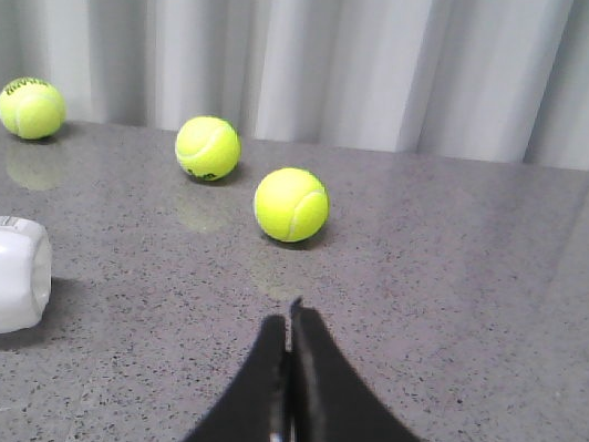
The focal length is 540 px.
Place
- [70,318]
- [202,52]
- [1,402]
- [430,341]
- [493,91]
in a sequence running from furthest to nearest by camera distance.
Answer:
[493,91], [202,52], [430,341], [70,318], [1,402]

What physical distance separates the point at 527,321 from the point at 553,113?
0.388m

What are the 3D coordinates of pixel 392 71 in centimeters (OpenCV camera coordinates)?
(12.2, -18.6, 67.7)

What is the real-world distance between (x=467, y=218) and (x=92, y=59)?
467 mm

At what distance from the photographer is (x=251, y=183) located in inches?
23.36

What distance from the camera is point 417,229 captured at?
0.550m

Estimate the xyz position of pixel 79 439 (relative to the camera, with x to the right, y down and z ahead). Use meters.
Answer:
(-0.117, 0.118, 0.300)

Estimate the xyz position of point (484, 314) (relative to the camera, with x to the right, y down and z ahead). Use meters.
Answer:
(0.152, 0.074, 0.445)

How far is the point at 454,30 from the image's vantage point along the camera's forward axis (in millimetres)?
674

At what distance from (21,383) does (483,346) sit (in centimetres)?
31.2

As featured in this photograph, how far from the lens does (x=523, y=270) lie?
51.0cm

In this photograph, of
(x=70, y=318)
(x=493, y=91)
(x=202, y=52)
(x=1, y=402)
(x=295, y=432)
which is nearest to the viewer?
(x=295, y=432)

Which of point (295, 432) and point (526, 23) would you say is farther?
point (526, 23)

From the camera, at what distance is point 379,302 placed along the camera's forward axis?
1.441 feet

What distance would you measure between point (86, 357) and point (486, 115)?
58.1 cm

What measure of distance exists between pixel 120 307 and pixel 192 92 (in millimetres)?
359

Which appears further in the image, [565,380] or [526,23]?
[526,23]

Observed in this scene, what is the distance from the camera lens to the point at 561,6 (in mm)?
647

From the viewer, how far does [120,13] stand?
635 mm

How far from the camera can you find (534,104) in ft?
2.336

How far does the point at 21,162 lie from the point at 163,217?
0.183 metres

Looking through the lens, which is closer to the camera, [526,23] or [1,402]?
[1,402]

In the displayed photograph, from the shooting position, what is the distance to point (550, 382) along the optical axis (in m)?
0.388
